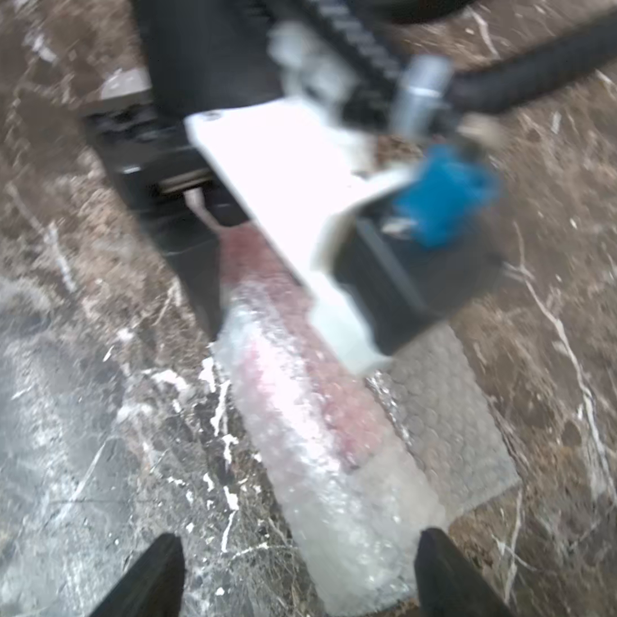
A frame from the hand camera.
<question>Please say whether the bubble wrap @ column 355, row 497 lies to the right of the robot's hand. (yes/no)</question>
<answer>yes</answer>
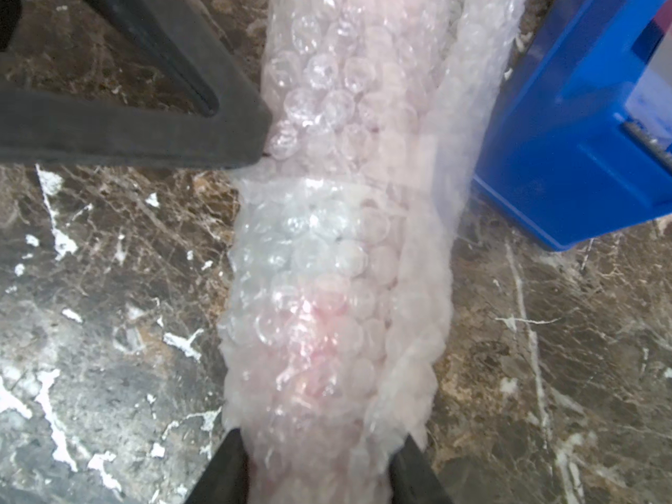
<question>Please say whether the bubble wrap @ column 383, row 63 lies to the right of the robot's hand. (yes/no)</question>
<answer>yes</answer>
